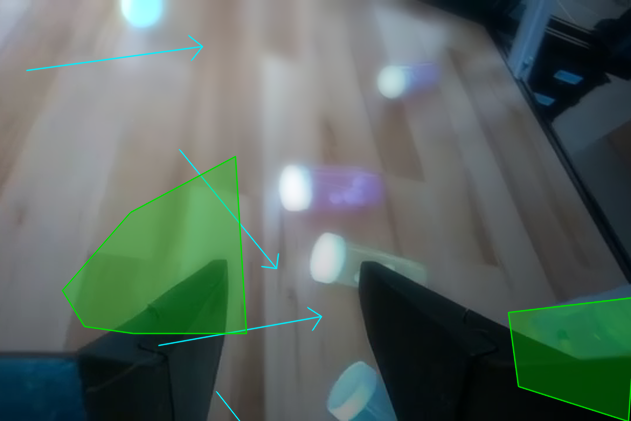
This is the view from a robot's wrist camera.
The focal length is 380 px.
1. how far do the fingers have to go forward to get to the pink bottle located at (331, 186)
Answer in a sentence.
It's 11.8 cm.
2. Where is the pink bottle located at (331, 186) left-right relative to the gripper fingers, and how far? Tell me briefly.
Close to 2.7 cm right.
